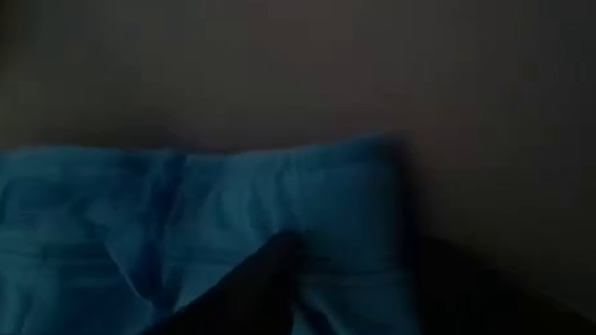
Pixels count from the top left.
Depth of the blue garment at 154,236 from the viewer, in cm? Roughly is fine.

13 centimetres

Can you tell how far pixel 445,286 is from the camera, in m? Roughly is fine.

0.08 metres

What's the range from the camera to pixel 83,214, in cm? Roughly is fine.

13 centimetres

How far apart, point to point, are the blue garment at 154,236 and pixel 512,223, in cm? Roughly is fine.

10 centimetres

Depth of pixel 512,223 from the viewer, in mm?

90 millimetres

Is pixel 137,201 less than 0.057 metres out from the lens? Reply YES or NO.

NO

